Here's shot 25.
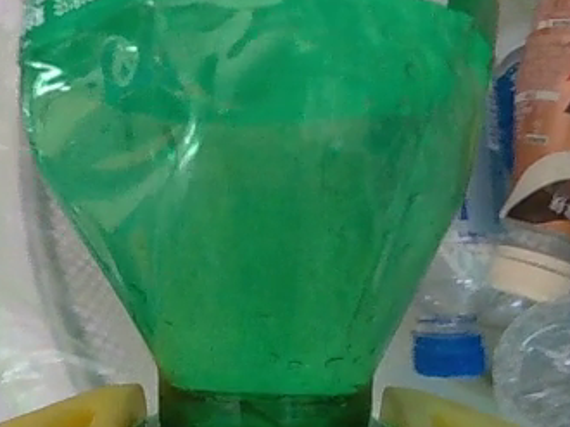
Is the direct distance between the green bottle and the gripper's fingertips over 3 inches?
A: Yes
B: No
B
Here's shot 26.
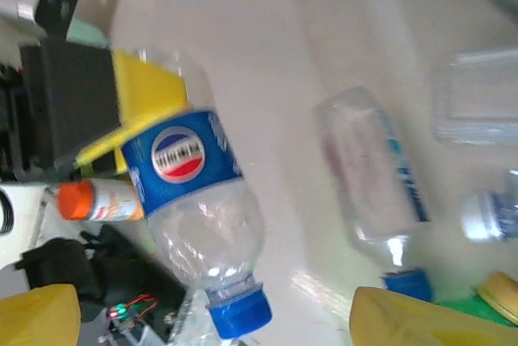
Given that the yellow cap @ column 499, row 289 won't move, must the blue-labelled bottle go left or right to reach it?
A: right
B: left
A
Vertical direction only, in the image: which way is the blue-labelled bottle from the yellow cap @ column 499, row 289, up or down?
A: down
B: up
B
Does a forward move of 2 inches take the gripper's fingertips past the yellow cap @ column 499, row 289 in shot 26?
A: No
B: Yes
A
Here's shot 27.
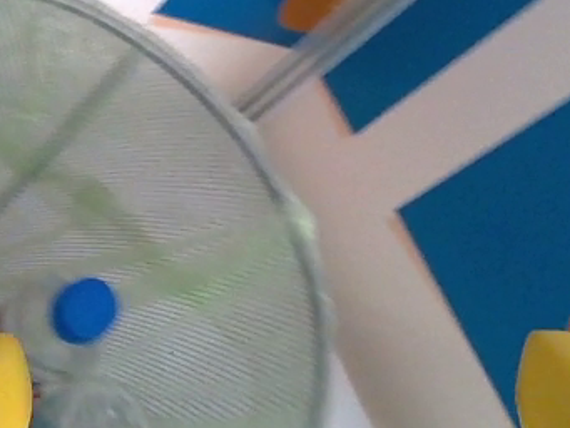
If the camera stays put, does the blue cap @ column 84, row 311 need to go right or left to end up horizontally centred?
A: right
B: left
A
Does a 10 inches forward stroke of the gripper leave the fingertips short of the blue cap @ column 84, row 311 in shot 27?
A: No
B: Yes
A
